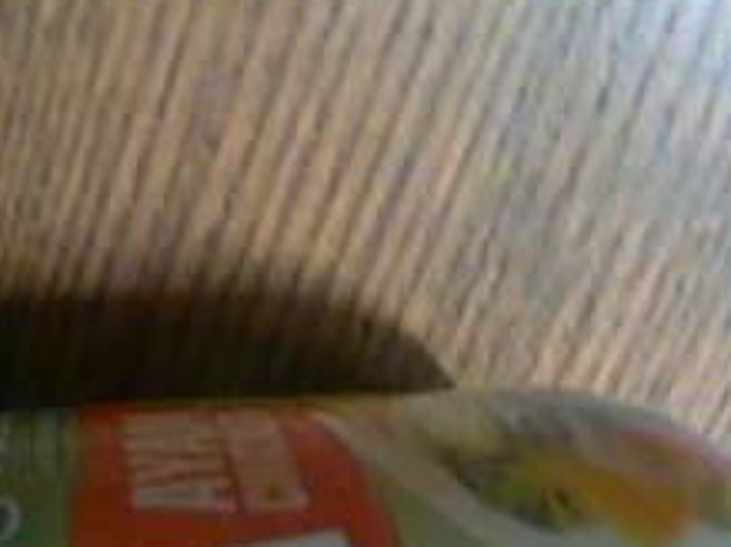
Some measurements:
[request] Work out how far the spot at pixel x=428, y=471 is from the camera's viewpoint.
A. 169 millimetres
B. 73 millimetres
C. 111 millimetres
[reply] B. 73 millimetres
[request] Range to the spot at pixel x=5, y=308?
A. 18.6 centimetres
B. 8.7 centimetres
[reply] B. 8.7 centimetres
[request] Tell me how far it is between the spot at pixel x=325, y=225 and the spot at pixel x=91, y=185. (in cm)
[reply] 2.0 centimetres
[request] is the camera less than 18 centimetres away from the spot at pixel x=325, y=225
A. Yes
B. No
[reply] A. Yes
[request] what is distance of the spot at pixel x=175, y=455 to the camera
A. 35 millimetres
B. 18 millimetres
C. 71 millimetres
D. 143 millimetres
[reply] C. 71 millimetres
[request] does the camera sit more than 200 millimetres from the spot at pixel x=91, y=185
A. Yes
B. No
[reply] B. No
